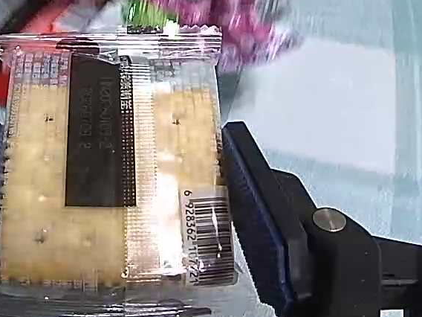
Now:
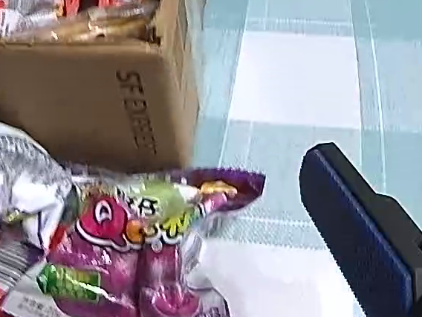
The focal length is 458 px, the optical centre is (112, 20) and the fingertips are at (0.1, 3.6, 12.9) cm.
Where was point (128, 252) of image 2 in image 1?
out of view
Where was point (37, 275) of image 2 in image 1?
[121, 6]
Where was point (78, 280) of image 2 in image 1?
[158, 14]
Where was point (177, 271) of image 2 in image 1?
out of view
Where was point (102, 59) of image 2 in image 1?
out of view
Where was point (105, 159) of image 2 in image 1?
out of view
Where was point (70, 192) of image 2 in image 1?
out of view
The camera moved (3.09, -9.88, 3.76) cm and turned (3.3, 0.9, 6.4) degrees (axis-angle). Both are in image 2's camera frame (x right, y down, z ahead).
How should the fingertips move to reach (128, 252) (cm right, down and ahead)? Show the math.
Same point in image 1: out of view, so can't triangulate
Depth ~ 17.0 cm
Right of the camera ~ 0.7 cm
Down from the camera ~ 9.5 cm
From the fingertips = (right, down, depth) - fingertips = (0.7, 9.5, 17.0) - (0.1, 3.6, 12.9) = (0.6, 5.9, 4.1) cm
Between the fingers? no
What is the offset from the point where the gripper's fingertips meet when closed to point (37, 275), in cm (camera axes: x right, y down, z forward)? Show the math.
Same point in image 1: (121, 6)
Lens distortion: too large to triangulate
Depth ~ 16.4 cm
Right of the camera ~ -3.1 cm
Down from the camera ~ 10.4 cm
From the fingertips = (right, down, depth) - fingertips = (-3.1, 10.4, 16.4) - (0.1, 3.6, 12.9) = (-3.2, 6.8, 3.5) cm
Between the fingers? no
